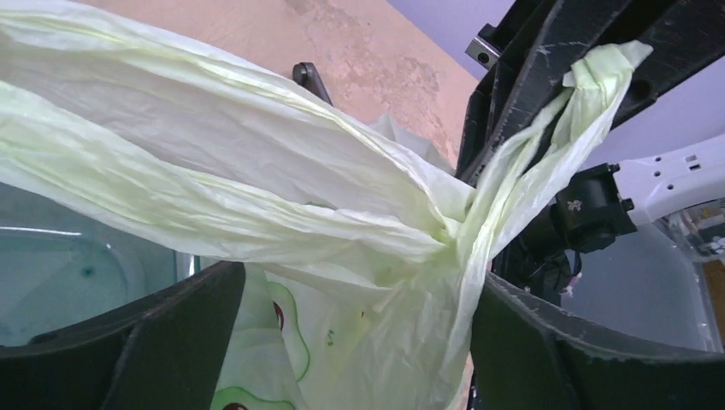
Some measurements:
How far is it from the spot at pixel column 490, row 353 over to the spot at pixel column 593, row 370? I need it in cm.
I get 5.3 centimetres.
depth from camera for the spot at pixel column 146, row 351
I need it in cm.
8.4 centimetres, roughly.
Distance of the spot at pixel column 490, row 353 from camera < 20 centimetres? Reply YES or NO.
YES.
